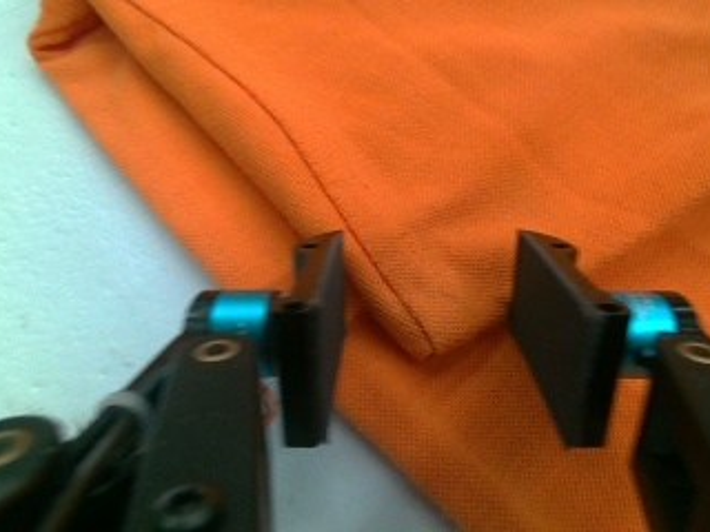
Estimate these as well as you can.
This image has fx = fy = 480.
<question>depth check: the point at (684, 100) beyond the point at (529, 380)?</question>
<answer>Yes</answer>
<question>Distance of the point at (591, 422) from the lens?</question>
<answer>It's 7.2 cm away.</answer>
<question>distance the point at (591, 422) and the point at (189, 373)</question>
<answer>It's about 6.0 cm.</answer>
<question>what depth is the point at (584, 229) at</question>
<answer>10.6 cm, roughly.</answer>
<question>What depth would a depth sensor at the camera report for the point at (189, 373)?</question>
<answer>Its depth is about 6.6 cm.</answer>
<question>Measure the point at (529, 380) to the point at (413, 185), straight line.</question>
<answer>4.9 cm</answer>
